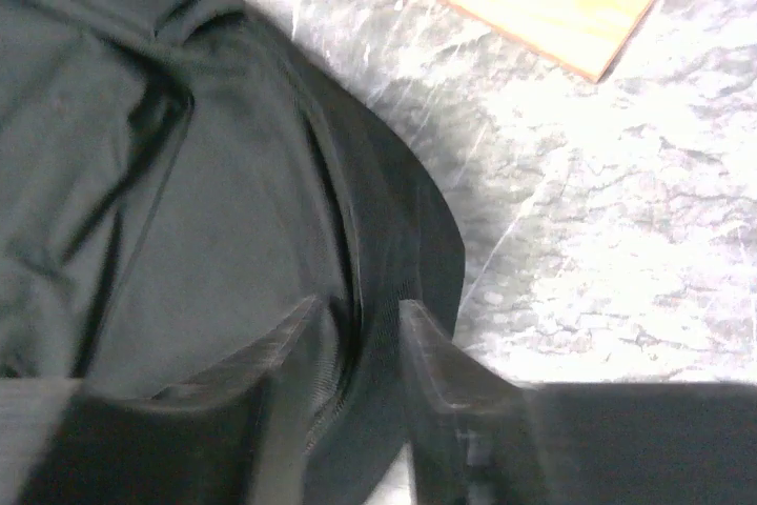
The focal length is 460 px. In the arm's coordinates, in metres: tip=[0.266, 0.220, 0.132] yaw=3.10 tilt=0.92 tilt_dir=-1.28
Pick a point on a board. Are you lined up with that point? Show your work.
Board: pixel (574, 31)
Going straight down, the gripper lands at: (429, 286)
Offset right in the image: about 0.063 m
Offset up in the image: about 0.124 m
Image right, in the arm's axes = (cos(yaw), sin(yaw)) = (cos(3.10), sin(3.10)) = (-0.999, 0.042)
Image up, in the arm's axes = (-sin(yaw), cos(yaw)) = (-0.042, -0.999)
Move = offset right * image right + offset up * image up = 0.063 * (-0.999, 0.042) + 0.124 * (-0.042, -0.999) = (-0.068, -0.121) m
Target = tip + move = (0.266, 0.220) + (-0.068, -0.121) = (0.198, 0.099) m
Length of the move = sqrt((-0.068)^2 + (-0.121)^2) = 0.139 m
Lined up (within 0.02 m)? 0.139 >= 0.02, so no
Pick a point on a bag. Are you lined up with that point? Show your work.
Bag: pixel (175, 195)
Going straight down, the gripper lands at: (429, 286)
Offset right in the image: about -0.156 m
Offset up in the image: about 0.050 m
Image right, in the arm's axes = (cos(yaw), sin(yaw)) = (cos(3.10), sin(3.10)) = (-0.999, 0.042)
Image up, in the arm's axes = (-sin(yaw), cos(yaw)) = (-0.042, -0.999)
Move = offset right * image right + offset up * image up = -0.156 * (-0.999, 0.042) + 0.050 * (-0.042, -0.999) = (0.154, -0.057) m
Target = tip + move = (0.266, 0.220) + (0.154, -0.057) = (0.420, 0.163) m
Length of the move = sqrt(0.154^2 + (-0.057)^2) = 0.164 m
Lined up (within 0.02 m)? 0.164 >= 0.02, so no
